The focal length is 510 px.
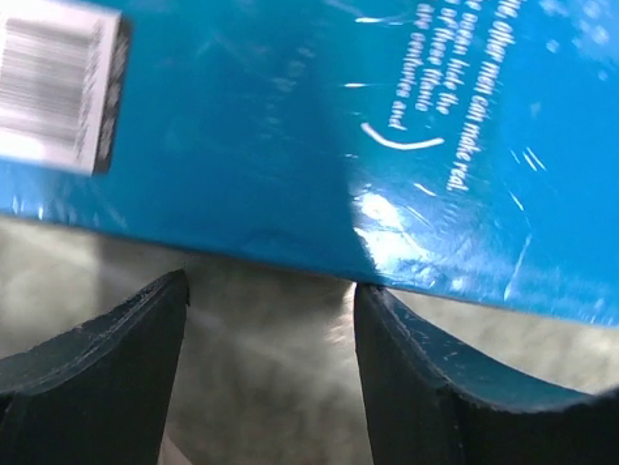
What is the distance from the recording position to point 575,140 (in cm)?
13.0

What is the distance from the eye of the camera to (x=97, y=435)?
8.3 centimetres

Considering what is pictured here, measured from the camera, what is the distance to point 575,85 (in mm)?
126

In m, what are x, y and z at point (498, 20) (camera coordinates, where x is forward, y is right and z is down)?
(0.118, 0.043, -0.049)

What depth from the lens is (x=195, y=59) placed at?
0.109 m

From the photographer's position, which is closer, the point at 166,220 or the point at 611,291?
the point at 166,220

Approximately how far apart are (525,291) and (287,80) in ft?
0.276

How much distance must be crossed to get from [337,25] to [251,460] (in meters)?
0.139

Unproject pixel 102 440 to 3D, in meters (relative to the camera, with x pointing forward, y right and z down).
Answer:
(0.085, -0.035, 0.035)

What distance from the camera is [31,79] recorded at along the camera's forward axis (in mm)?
105

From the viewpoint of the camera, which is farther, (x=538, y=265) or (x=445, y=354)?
(x=538, y=265)

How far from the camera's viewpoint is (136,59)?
0.351 feet

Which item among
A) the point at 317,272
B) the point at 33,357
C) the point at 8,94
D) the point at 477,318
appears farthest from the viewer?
the point at 477,318

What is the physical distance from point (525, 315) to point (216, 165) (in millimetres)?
119

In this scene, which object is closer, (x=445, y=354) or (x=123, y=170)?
(x=445, y=354)

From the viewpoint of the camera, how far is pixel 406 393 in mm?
84

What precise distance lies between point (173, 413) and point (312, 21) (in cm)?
12.4

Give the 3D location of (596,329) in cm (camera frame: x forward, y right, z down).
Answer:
(18.2, 10.0, 3.4)

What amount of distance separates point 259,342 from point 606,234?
10.3 centimetres

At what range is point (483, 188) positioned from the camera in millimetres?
129

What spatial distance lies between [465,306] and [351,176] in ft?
0.238

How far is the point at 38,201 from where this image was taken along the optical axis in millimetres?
113

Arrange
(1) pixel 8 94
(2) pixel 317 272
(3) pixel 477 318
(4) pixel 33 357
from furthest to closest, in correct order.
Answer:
(3) pixel 477 318 > (2) pixel 317 272 > (1) pixel 8 94 > (4) pixel 33 357
